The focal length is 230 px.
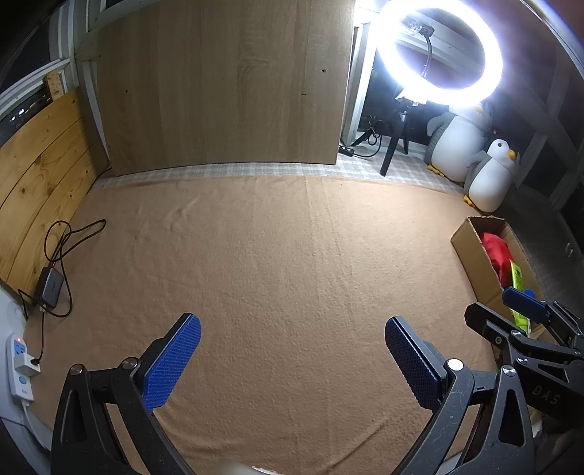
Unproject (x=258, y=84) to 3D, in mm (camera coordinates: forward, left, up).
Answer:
(346, 67, 316)

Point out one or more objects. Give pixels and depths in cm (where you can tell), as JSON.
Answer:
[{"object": "charger", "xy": [49, 287]}, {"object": "tan blanket", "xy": [277, 256], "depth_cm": 32.2}]

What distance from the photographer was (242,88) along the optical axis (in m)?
0.348

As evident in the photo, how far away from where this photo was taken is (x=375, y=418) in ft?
0.640

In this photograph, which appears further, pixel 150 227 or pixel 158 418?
pixel 150 227

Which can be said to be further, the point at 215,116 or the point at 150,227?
the point at 215,116

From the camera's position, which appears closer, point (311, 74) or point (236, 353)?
point (236, 353)

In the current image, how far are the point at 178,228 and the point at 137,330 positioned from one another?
17.9 centimetres

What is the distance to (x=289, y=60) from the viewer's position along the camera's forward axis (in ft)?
1.032

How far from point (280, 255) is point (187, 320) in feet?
0.760

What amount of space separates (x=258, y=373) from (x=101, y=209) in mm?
465

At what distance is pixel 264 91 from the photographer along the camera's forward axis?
0.357 metres

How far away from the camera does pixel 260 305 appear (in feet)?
0.907

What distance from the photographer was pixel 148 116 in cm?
34.9

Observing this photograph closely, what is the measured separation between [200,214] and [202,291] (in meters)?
0.146

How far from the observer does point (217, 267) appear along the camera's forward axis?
0.997 ft

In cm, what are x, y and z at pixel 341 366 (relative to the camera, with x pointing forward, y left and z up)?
(23.6, -5.6, -13.9)

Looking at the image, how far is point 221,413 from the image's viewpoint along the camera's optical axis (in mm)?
192
